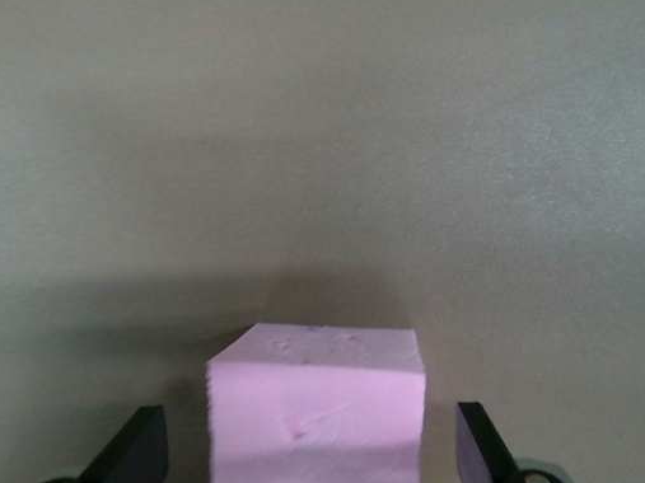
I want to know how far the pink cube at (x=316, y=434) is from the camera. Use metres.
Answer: 0.136
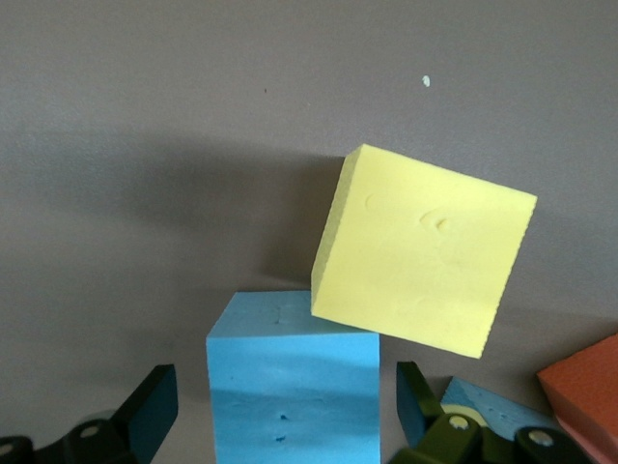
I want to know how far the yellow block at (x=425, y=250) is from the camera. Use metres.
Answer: 0.122
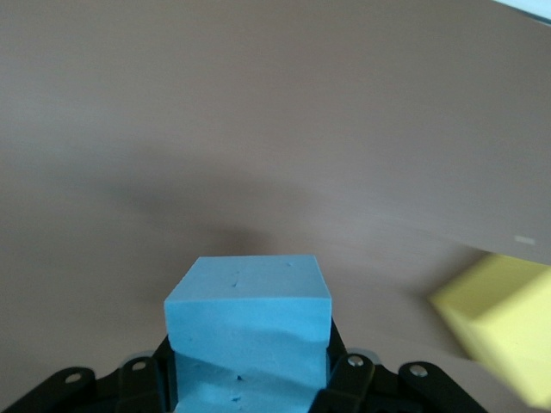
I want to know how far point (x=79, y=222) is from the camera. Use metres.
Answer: 0.258
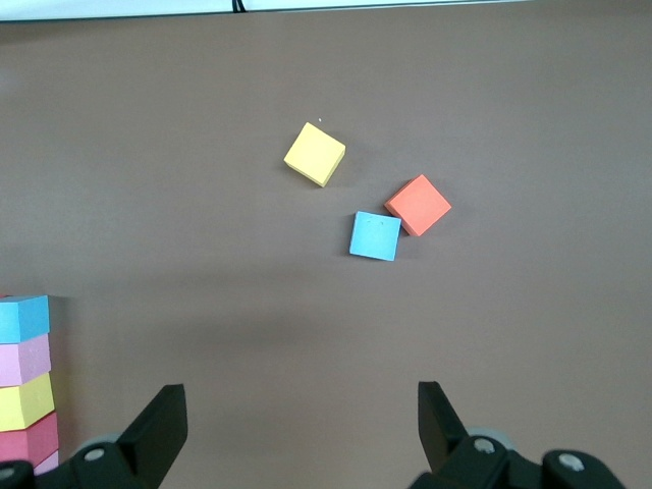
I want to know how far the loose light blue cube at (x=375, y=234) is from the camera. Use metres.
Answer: 0.537
